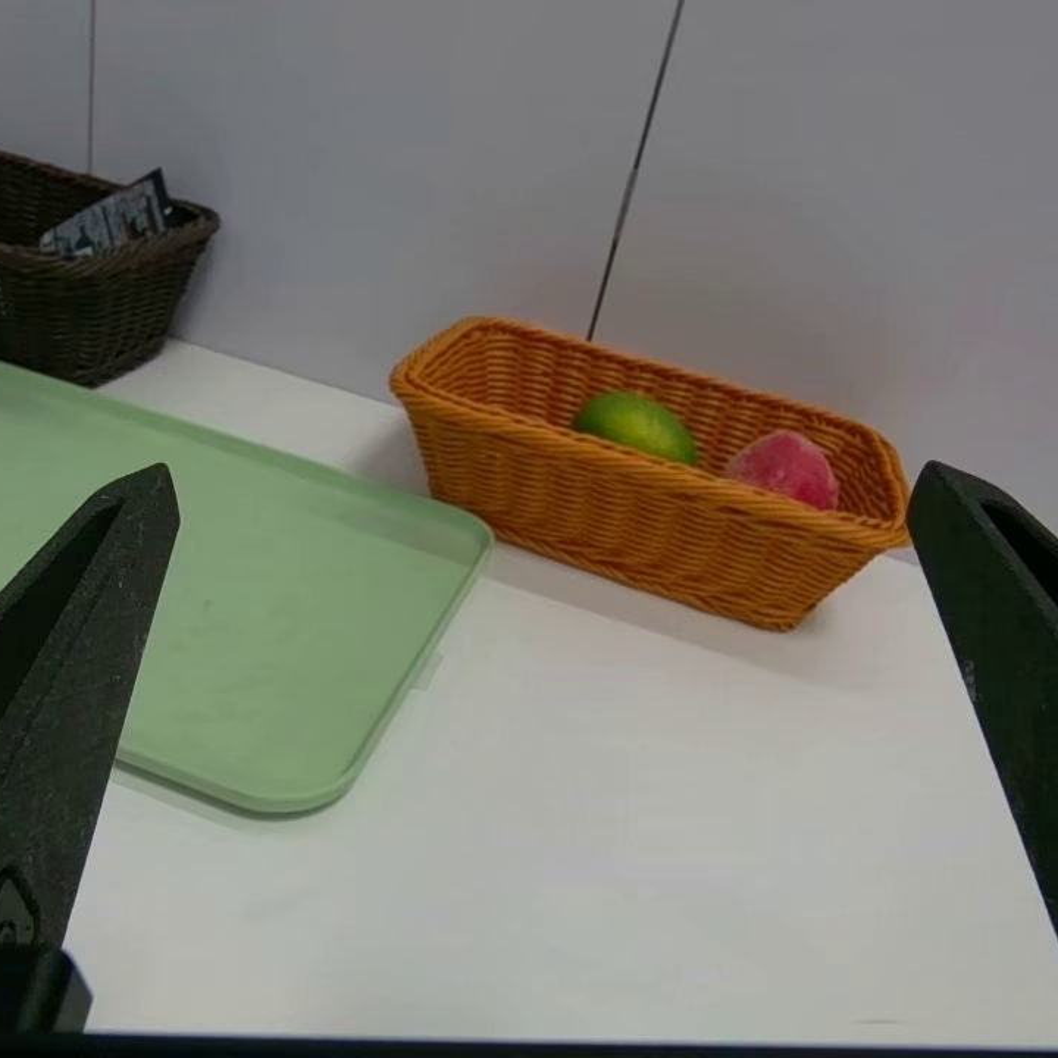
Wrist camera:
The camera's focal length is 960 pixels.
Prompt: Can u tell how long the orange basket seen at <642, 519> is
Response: 25.7 cm.

